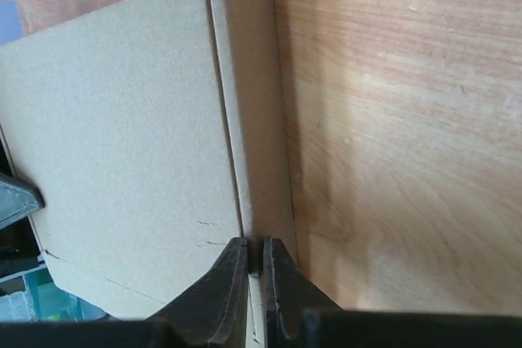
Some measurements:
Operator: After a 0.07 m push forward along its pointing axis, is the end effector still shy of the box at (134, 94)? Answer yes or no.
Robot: no
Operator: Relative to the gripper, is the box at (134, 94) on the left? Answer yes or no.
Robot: yes
